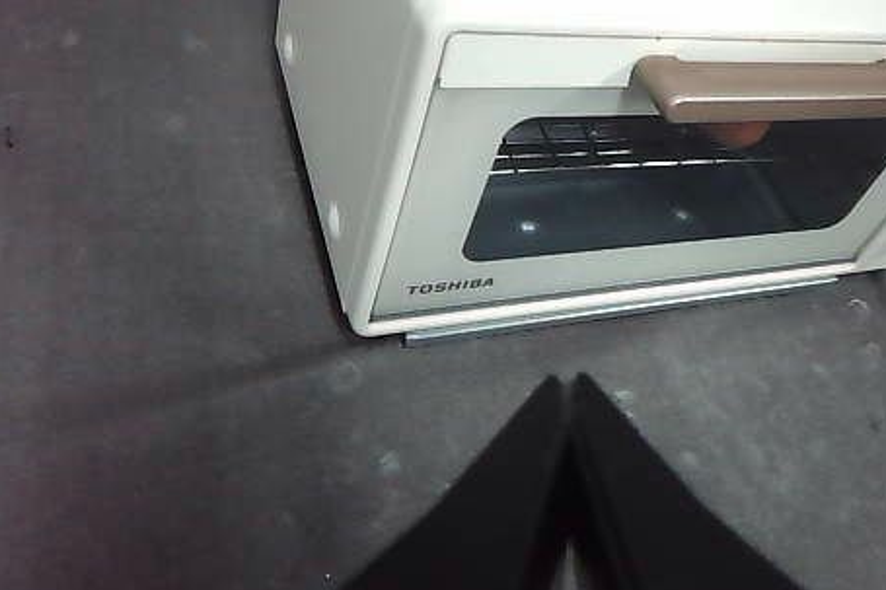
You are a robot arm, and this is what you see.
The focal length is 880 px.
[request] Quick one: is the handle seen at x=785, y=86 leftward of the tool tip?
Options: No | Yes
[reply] No
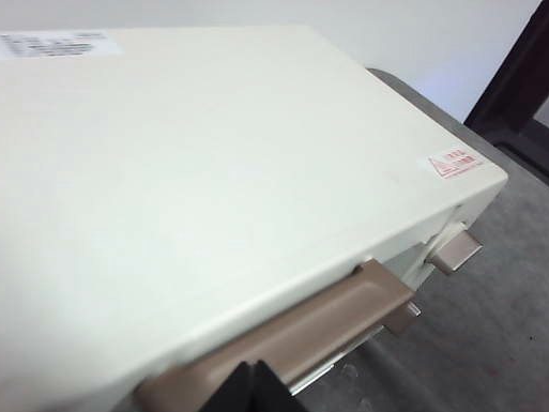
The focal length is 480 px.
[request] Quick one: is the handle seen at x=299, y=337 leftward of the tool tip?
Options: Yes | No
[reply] No
